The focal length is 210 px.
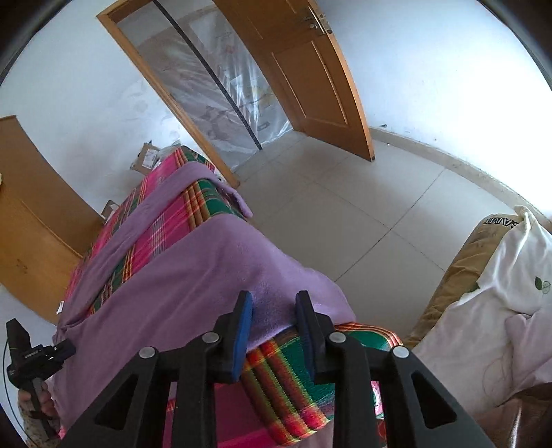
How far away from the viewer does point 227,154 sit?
1806 mm

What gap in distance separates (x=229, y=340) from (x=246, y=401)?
0.051m

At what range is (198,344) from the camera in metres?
0.072

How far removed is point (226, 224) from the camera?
0.633 ft

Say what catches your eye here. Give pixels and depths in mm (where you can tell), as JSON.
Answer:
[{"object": "plastic-covered doorway", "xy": [214, 92], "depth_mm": 1435}, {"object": "tan cushion", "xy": [459, 275]}, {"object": "blanket", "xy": [207, 268], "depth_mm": 165}, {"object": "wooden wardrobe", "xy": [30, 213]}, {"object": "tiled floor", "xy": [362, 213], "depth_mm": 1009}, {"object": "open wooden door", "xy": [303, 69], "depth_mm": 1004}]

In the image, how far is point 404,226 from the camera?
0.849m

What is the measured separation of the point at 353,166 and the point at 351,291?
820 millimetres

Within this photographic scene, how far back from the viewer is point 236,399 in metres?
0.096

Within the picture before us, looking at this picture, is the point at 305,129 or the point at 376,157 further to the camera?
the point at 305,129

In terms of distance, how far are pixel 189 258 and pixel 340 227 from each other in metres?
0.940

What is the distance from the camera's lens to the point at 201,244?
187 millimetres

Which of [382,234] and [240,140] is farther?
[240,140]

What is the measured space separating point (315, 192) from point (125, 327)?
4.012ft

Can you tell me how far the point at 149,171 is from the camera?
117.8 cm

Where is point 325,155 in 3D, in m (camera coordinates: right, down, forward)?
(0.377, -0.638, 1.439)

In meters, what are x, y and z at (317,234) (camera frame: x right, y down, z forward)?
(0.219, -0.038, 1.070)

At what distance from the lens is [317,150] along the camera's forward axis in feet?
4.971

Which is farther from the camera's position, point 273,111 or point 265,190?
point 273,111
